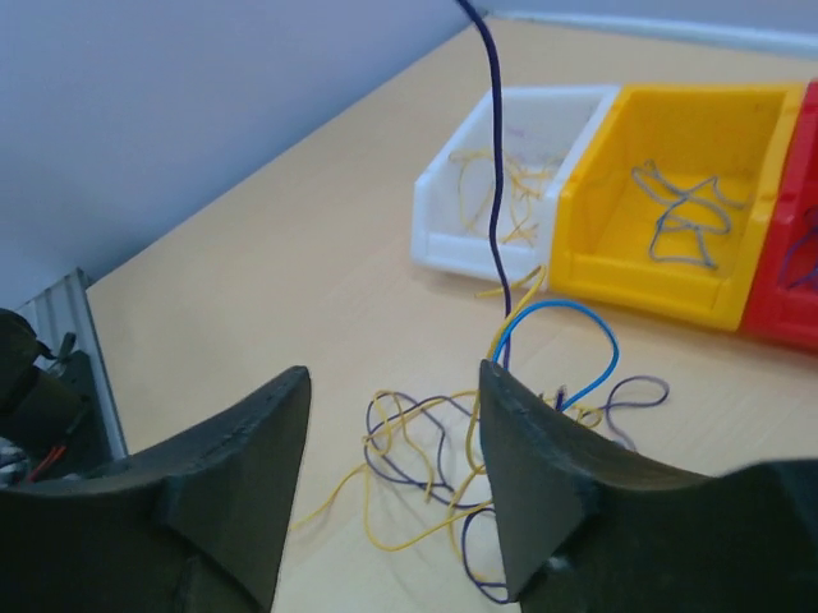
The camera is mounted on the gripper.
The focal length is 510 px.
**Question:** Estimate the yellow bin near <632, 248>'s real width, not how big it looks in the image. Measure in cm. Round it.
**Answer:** 12 cm

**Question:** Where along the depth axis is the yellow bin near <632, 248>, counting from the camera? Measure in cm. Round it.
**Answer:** 39 cm

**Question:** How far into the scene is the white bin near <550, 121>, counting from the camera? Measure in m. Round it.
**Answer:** 0.45 m

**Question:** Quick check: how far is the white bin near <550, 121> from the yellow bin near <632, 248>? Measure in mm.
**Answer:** 144 mm

